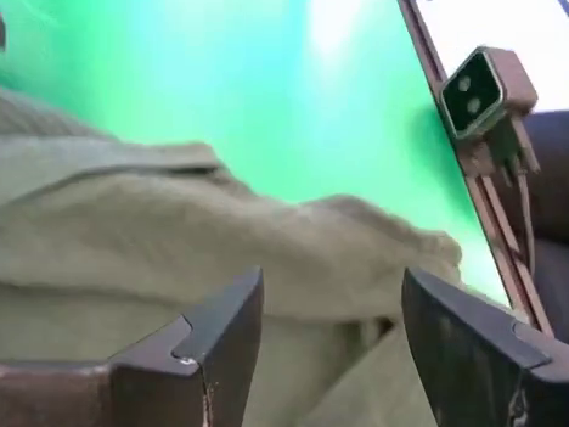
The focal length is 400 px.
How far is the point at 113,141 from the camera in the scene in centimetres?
20.0

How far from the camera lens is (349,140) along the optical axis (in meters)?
0.25

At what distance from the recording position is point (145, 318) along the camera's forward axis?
17.0 cm

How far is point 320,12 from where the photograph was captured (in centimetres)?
30.0

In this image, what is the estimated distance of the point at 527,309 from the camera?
0.720 ft

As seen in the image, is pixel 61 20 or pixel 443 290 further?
pixel 61 20

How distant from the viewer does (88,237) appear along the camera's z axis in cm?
16.9

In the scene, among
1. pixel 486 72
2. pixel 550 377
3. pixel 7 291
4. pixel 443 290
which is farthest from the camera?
pixel 486 72

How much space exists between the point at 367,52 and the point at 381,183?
0.11 m

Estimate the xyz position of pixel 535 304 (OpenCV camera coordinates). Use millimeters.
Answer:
(141, 51, 219)

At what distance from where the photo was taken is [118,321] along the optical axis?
166 millimetres

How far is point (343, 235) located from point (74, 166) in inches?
5.04

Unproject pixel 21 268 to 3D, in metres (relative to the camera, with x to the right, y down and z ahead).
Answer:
(-0.108, 0.022, 0.160)

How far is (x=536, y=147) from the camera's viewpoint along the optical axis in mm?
557

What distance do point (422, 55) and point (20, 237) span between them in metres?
0.29

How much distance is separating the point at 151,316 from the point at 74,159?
0.08 metres

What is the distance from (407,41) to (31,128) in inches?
10.41

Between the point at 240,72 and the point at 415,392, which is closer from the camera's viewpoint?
the point at 415,392

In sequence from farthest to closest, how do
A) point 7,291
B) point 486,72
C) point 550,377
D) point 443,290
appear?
point 486,72
point 7,291
point 443,290
point 550,377

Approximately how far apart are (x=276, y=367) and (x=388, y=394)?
0.169ft

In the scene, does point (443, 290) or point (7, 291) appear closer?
point (443, 290)

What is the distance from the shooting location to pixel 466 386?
71mm

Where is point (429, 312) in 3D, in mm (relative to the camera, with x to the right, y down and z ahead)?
(32, 21, 85)
